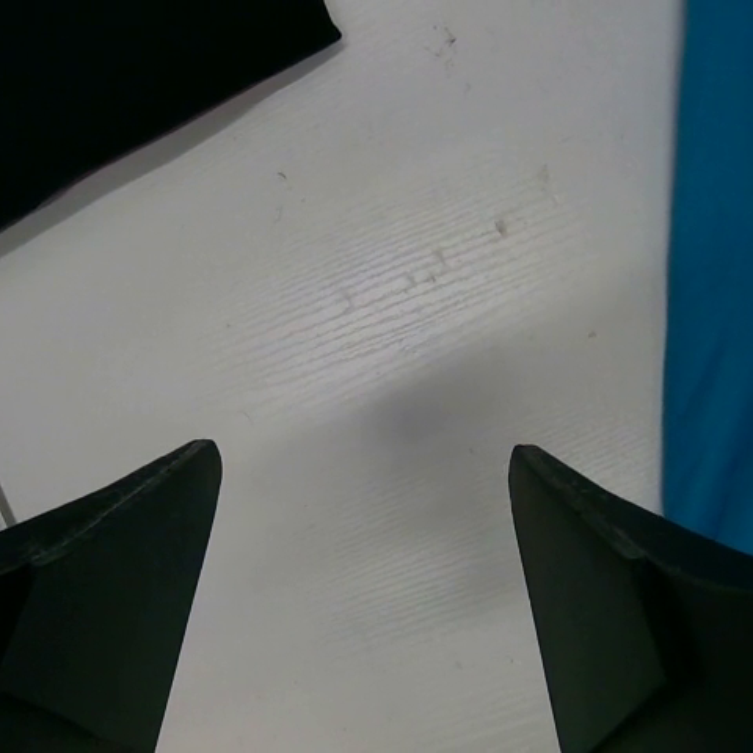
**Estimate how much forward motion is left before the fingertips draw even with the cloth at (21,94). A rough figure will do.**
around 0.19 meters

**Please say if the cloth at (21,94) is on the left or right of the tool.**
left

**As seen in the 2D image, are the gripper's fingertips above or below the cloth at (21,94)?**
below

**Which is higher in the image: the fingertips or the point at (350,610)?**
the fingertips

